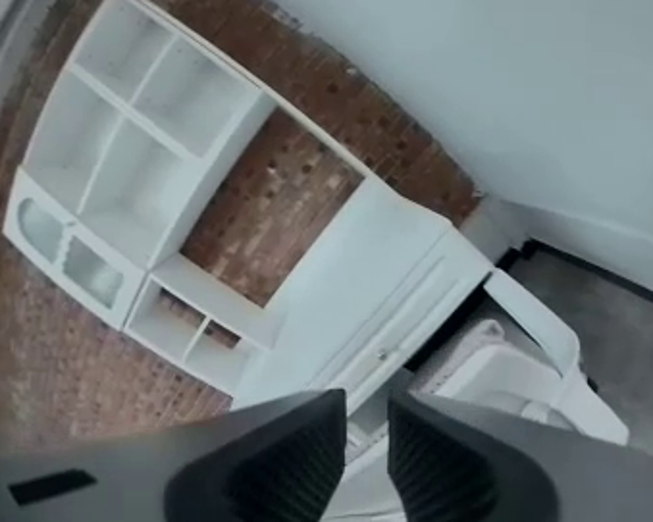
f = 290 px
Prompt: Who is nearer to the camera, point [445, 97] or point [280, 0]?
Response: Point [445, 97]

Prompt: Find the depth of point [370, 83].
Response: Approx. 101.7 centimeters

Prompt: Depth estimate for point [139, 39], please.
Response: Approx. 85.8 centimeters

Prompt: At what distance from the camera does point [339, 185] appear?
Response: Approx. 114.7 centimeters

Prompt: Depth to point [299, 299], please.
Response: Approx. 112.0 centimeters

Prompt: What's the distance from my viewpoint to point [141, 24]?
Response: Approx. 81.2 centimeters

